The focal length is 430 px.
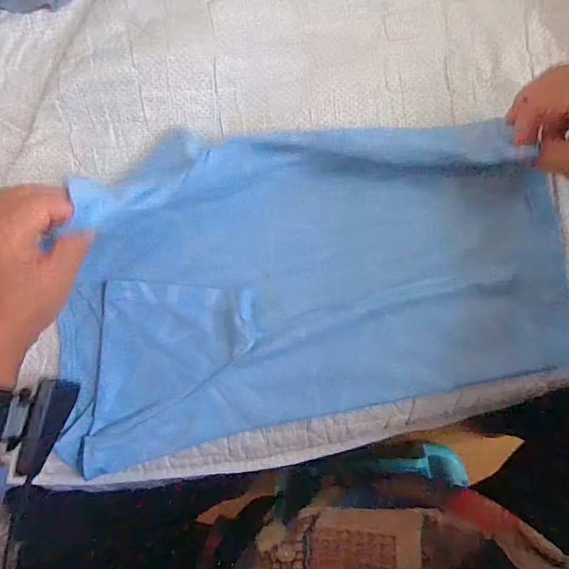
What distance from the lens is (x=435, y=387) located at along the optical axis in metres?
0.37

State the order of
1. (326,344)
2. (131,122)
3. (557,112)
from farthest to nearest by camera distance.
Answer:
(131,122) → (326,344) → (557,112)

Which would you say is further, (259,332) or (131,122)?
(131,122)

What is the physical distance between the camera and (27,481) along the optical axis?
1.058ft

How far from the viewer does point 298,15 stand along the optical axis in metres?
0.40

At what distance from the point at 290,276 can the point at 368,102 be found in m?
0.17

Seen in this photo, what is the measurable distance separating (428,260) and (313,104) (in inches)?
6.97

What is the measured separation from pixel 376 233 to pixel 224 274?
13.7 centimetres

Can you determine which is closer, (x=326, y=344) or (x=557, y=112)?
(x=557, y=112)

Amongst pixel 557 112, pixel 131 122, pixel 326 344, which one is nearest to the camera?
pixel 557 112

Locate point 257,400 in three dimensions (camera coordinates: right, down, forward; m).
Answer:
(-0.023, 0.101, 0.373)

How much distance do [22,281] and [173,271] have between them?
115 mm

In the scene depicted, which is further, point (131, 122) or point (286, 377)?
point (131, 122)

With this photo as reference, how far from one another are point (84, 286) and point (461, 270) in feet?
1.09

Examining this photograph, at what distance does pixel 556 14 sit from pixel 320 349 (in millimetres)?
355

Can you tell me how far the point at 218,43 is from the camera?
1.295 feet

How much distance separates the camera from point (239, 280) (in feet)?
1.22

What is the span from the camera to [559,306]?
0.34 meters

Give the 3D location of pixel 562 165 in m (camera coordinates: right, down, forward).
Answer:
(0.191, -0.081, 0.291)

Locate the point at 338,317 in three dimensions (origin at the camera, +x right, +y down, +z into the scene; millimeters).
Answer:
(46, 28, 364)

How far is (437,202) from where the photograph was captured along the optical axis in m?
0.36

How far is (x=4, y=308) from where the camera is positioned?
29.2 centimetres

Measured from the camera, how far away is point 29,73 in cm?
41.0
